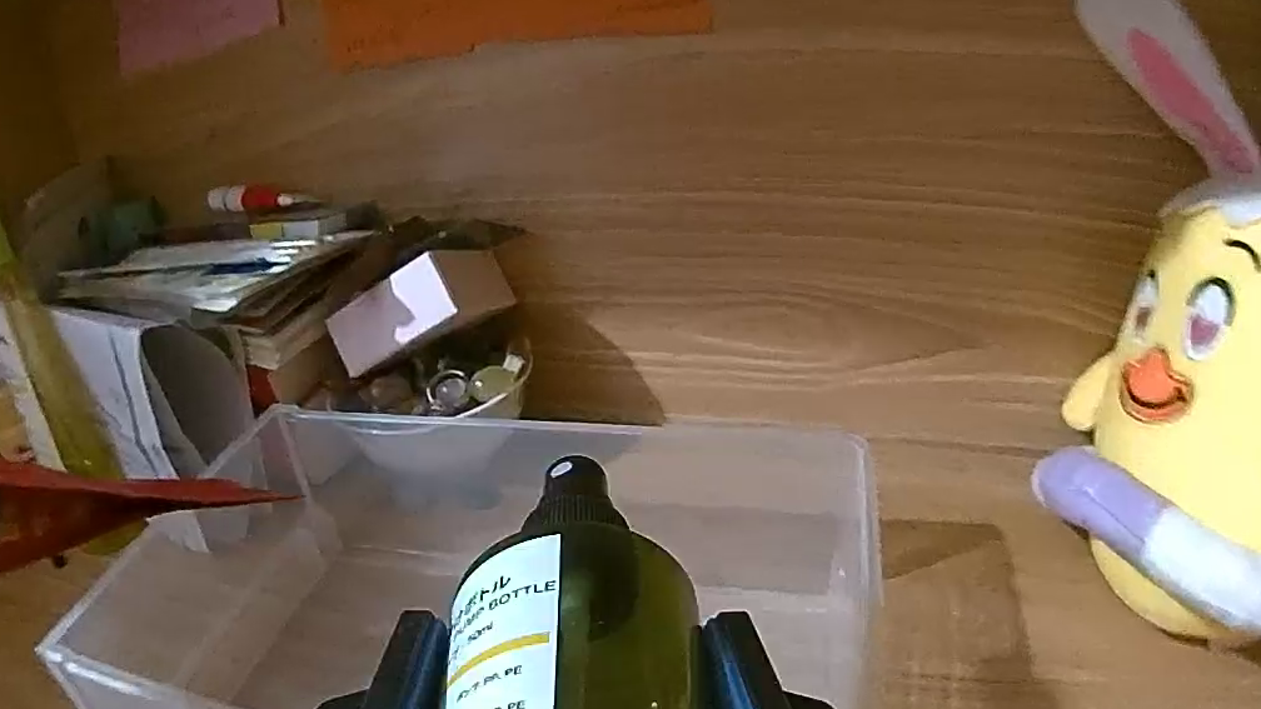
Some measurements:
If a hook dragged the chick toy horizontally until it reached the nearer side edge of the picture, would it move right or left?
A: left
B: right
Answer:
B
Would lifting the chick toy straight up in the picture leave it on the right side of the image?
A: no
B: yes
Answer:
B
